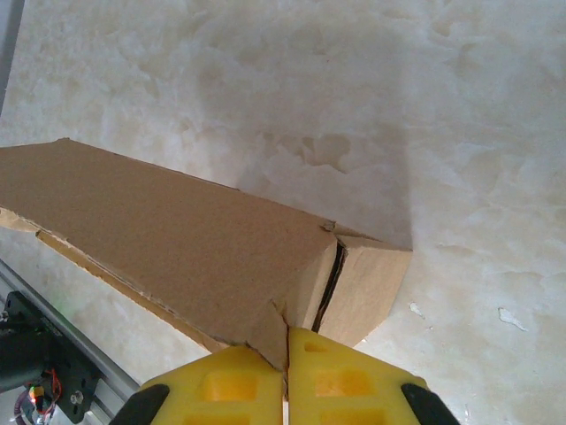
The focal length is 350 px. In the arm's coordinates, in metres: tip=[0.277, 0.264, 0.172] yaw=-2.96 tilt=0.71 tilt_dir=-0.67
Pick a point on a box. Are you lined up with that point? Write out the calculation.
Box: pixel (177, 240)
Going straight down, the gripper lands at: (355, 307)
Offset right in the picture ~ -0.034 m
Offset up in the picture ~ 0.029 m
Picture right, in the arm's axes = (cos(yaw), sin(yaw)) = (cos(-2.96), sin(-2.96)) = (-0.984, -0.181)
Picture up, in the arm's axes = (-sin(yaw), cos(yaw)) = (0.181, -0.984)
Move = offset right * picture right + offset up * picture up = -0.034 * (-0.984, -0.181) + 0.029 * (0.181, -0.984) = (0.039, -0.022) m
New position = tip + move = (0.277, 0.264) + (0.039, -0.022) = (0.316, 0.242) m
Distance to move = sqrt(0.039**2 + (-0.022)**2) = 0.045 m
Lined up (within 0.02 m)? 0.045 >= 0.02, so no
